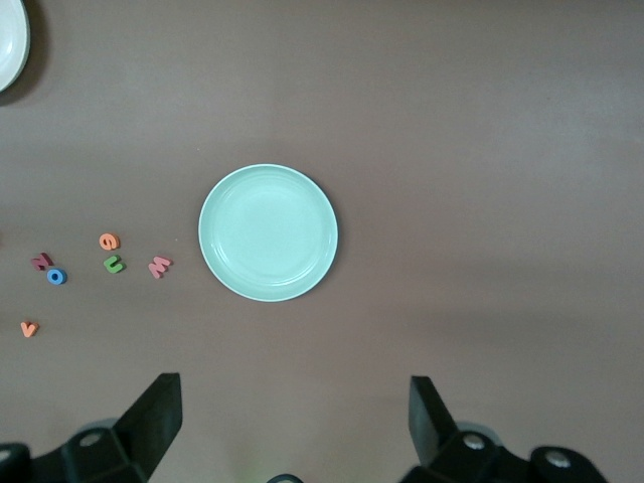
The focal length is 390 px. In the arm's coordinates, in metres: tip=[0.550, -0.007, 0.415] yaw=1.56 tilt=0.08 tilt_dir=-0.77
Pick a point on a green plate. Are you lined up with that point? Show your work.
Green plate: pixel (268, 232)
Where the gripper would land: (329, 235)
Gap right in the image ≈ -0.090 m
Gap up in the image ≈ 0.003 m
Image right, in the arm's axes = (cos(yaw), sin(yaw)) = (cos(1.56), sin(1.56)) = (0.011, 1.000)
Image up, in the arm's axes = (-sin(yaw), cos(yaw)) = (-1.000, 0.011)
Move = gap right · image right + gap up · image up = -0.090 · (0.011, 1.000) + 0.003 · (-1.000, 0.011) = (-0.004, -0.090) m
Goal = tip + move = (0.550, -0.007) + (-0.004, -0.090) = (0.546, -0.097) m
Length of the move = √((-0.004)² + (-0.090)²) = 0.090 m
Lined up (within 0.02 m)? 0.090 ≥ 0.02, so no
